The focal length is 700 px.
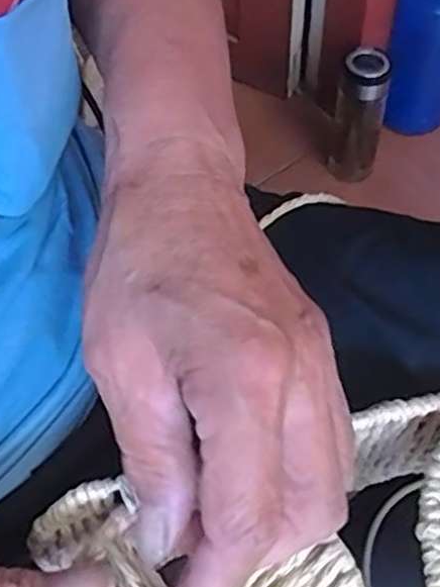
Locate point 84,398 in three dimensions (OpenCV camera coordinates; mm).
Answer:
(-61, 46, 331)

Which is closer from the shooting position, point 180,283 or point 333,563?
point 180,283

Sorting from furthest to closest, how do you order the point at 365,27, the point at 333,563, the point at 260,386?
the point at 365,27 > the point at 333,563 > the point at 260,386

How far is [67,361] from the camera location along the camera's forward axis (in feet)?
1.044

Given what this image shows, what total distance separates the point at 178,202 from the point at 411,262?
16.1 cm

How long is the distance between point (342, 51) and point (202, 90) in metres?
0.719

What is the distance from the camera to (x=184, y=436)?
0.247 meters

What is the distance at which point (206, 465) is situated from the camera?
22.0 cm

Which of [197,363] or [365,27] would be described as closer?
[197,363]

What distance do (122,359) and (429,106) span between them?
84.9cm

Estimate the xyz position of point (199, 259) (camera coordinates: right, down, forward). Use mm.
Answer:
(-6, -12, 232)

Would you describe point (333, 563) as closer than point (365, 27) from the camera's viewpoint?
Yes

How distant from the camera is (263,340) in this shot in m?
0.219

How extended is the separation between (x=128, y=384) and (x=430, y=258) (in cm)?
18.8

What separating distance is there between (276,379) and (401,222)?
0.633 feet

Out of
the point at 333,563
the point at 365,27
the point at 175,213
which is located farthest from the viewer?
the point at 365,27

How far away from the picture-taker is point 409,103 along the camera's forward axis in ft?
3.178

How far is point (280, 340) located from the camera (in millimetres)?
223

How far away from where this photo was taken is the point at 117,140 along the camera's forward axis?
0.262 metres

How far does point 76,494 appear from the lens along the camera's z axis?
278 mm

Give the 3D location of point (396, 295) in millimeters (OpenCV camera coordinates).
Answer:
(87, 1, 342)

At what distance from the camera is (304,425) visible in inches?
9.10

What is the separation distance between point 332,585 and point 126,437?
0.320 feet
